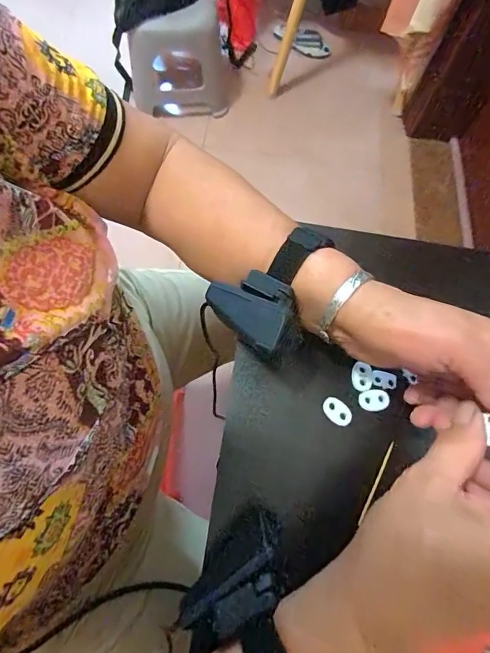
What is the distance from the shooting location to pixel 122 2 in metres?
1.06

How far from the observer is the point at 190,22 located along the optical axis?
1092 millimetres

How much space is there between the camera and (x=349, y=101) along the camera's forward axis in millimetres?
1453

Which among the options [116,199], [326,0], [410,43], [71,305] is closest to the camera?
[71,305]

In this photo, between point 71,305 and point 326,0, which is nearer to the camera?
point 71,305

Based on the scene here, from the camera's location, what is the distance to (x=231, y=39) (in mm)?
1387

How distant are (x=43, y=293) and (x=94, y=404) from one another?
83mm

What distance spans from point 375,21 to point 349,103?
0.34 meters

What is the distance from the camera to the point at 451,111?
4.234ft

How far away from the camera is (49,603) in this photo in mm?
336

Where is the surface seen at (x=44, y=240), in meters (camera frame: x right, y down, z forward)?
(-0.120, -0.053, 0.240)

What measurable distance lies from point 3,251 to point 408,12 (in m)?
1.35

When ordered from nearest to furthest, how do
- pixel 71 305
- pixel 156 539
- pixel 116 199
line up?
pixel 71 305 < pixel 116 199 < pixel 156 539

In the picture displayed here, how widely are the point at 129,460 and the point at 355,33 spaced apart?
1752 millimetres

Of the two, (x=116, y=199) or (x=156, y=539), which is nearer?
(x=116, y=199)

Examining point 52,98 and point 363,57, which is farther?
point 363,57

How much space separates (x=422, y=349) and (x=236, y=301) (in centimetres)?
11.7

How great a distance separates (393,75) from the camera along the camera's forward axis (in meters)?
1.46

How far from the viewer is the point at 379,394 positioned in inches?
12.18

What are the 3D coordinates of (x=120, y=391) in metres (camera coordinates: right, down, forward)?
(-0.097, 0.049, 0.325)

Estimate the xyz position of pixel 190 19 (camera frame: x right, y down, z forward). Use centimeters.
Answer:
(-15.5, -88.9, 108.4)

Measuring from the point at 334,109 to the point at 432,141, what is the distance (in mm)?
383

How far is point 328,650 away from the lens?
0.666 feet
